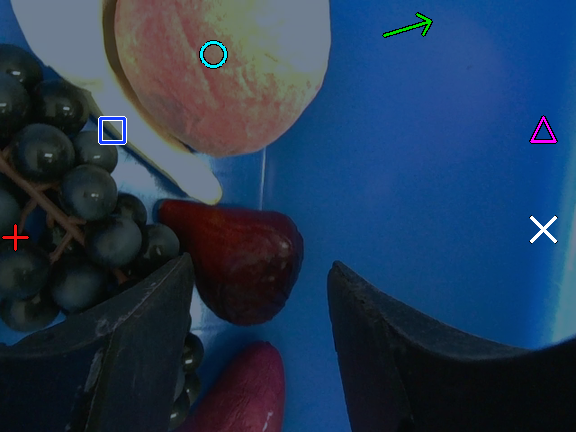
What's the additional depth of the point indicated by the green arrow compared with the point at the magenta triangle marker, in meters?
0.021
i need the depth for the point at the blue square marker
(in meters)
0.139
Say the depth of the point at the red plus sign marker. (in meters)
0.113
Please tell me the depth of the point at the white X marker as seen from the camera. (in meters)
0.100
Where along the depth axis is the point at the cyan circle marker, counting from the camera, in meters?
0.101
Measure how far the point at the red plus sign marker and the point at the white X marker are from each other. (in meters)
0.148
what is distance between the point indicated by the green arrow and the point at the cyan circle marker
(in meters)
0.068
